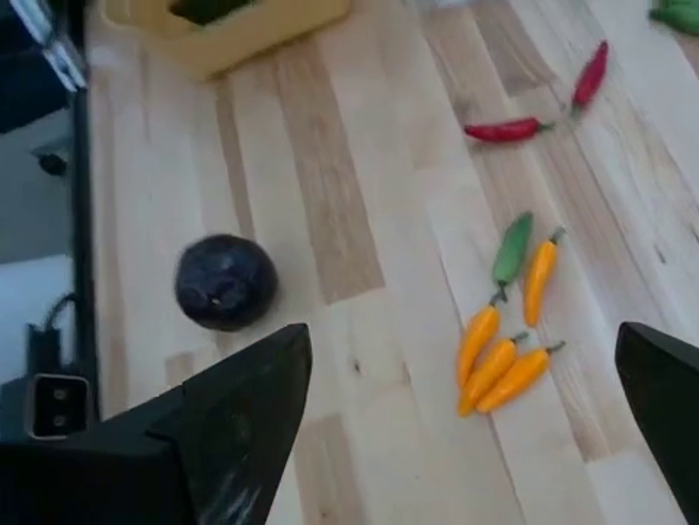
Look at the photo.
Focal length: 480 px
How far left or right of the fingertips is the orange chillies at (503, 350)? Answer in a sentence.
It comes to 4.1 cm to the right.
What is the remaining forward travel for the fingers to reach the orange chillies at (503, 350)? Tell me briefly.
About 16.4 cm along the axis.
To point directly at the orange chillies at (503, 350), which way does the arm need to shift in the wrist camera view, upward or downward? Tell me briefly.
Down, toward the orange chillies at (503, 350).
